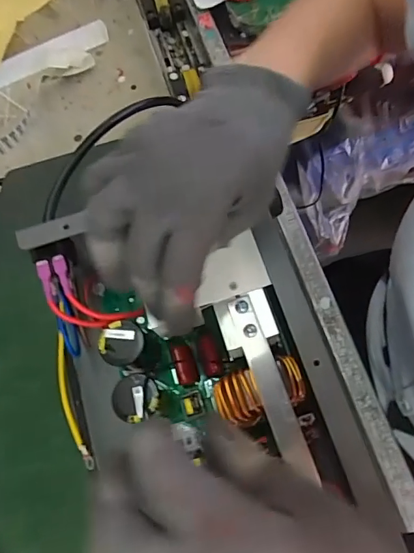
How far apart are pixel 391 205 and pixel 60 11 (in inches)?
30.06

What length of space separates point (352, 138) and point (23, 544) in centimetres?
77.3

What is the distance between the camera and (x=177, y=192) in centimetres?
21.6

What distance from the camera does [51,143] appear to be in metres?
0.628

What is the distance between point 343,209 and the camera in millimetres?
945

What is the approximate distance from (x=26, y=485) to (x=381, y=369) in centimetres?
33.4

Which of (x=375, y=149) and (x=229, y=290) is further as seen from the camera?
(x=375, y=149)

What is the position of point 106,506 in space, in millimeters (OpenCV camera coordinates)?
(-34, 81, 162)

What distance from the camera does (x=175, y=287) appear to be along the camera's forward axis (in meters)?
0.224

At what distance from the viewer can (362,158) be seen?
2.816 ft

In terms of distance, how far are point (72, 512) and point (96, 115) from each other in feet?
1.640

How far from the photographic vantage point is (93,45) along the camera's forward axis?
66.4cm

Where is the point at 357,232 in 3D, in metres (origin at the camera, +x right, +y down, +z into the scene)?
(0.360, -0.105, 1.038)

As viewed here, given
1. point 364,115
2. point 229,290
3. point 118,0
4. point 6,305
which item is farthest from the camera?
point 364,115

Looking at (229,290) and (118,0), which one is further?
(118,0)

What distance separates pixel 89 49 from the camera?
663 mm

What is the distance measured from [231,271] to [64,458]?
245mm

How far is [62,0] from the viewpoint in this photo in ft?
2.309

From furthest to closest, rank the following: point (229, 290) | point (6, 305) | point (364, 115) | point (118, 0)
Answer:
point (364, 115) → point (118, 0) → point (6, 305) → point (229, 290)

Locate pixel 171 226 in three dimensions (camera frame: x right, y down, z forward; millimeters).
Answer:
(-16, -24, 217)

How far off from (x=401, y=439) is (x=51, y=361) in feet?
1.080

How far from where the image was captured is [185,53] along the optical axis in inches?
24.56

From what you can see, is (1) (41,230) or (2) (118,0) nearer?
(1) (41,230)
